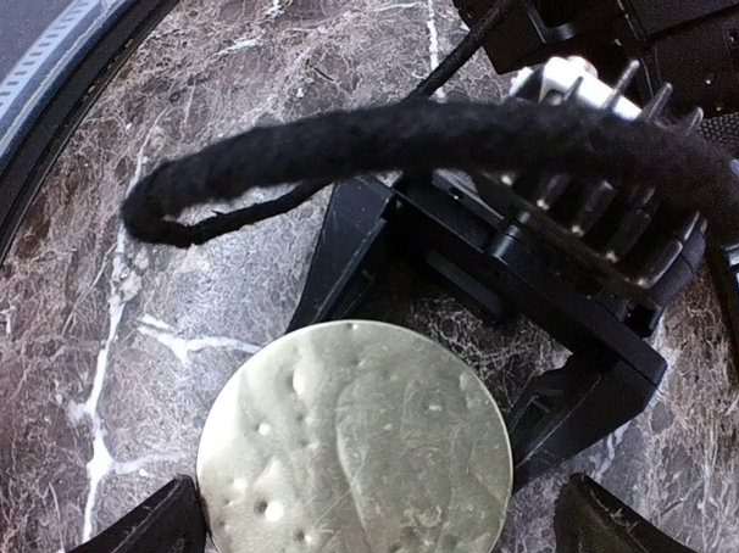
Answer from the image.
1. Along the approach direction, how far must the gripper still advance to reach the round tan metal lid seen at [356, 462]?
Roughly 0.8 cm.
